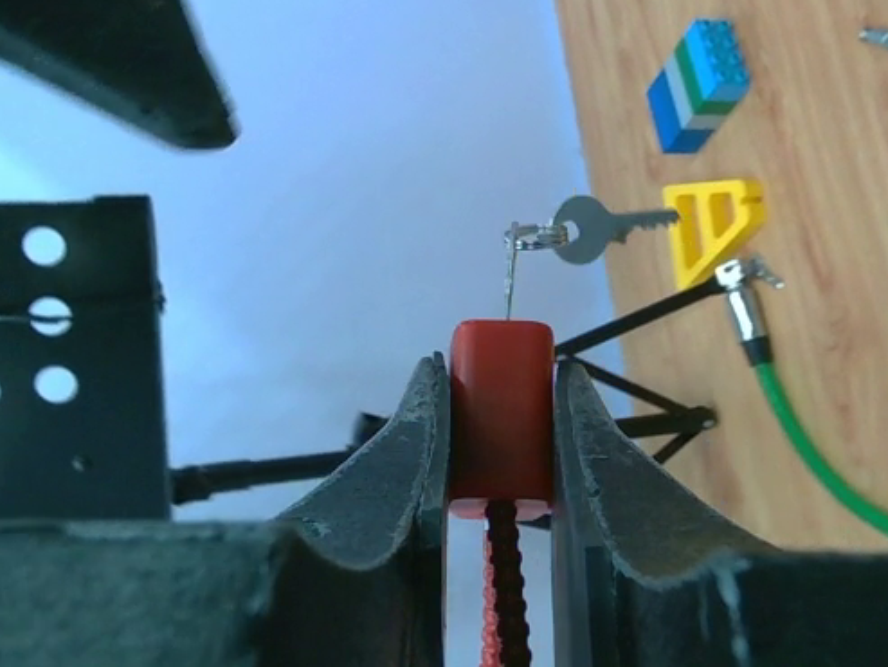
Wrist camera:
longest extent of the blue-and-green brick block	0.107m
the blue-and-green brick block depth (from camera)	0.609m
